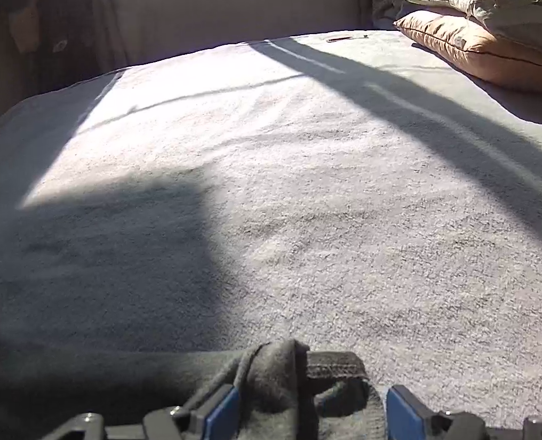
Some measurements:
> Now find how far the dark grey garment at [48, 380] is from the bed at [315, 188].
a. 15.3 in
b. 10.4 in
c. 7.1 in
b.
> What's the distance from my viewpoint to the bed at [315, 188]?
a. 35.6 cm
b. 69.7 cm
a.
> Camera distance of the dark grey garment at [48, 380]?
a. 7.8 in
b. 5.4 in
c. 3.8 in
a.
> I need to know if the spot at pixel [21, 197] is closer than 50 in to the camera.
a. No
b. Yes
b.
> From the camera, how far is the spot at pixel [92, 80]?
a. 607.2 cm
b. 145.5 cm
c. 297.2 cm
b.
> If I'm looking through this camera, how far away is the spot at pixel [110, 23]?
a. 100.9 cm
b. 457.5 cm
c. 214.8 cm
c.
